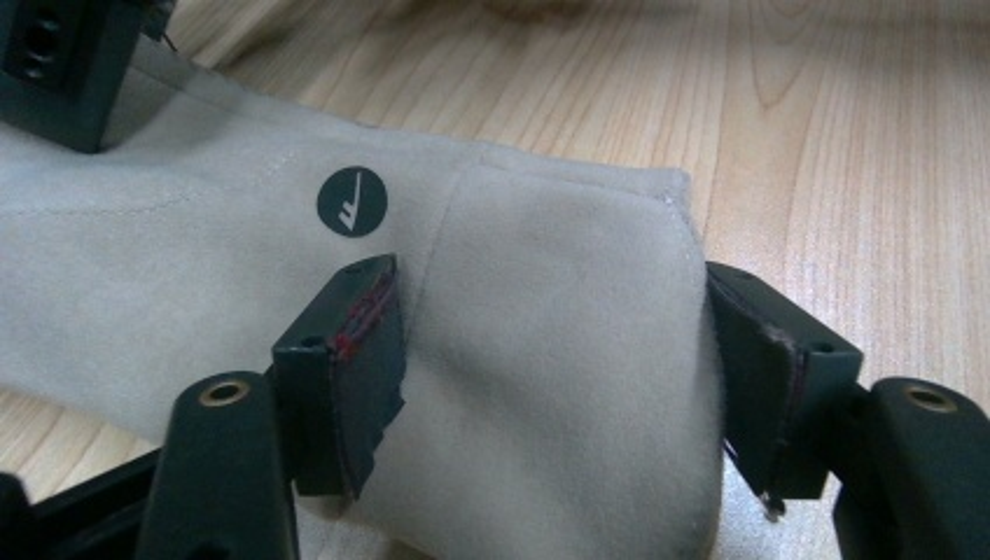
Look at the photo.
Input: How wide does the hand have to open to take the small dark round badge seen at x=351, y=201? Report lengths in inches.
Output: 0.6 inches
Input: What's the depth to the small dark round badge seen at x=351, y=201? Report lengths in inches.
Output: 4.5 inches
